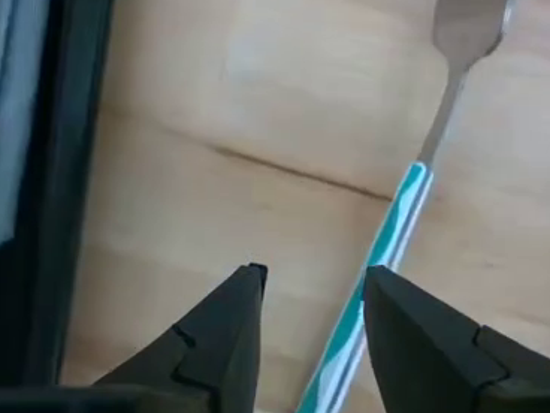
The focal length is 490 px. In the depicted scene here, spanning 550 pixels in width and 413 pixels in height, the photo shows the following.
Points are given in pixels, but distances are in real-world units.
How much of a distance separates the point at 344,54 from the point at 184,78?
0.047 metres

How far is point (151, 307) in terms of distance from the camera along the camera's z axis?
159 mm

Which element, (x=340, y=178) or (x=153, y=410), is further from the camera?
(x=340, y=178)

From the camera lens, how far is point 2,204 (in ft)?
0.460

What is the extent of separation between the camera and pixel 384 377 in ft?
0.300

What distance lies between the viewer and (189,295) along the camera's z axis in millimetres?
158

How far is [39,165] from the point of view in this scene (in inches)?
5.51

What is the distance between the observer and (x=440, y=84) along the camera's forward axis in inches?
5.54

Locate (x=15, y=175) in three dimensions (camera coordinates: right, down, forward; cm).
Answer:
(-7.4, -0.9, 13.9)

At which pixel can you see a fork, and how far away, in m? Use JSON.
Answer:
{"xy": [422, 166], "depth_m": 0.141}

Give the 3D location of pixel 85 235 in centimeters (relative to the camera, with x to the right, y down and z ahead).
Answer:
(-6.0, 0.9, 15.3)

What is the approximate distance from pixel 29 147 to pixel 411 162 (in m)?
0.111

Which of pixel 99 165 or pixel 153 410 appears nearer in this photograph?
pixel 153 410

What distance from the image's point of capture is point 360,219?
0.495 feet

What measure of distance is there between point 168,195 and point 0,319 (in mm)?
64

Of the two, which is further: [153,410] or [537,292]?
[537,292]

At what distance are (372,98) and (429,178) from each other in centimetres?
2.9

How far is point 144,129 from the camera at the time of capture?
0.476 feet
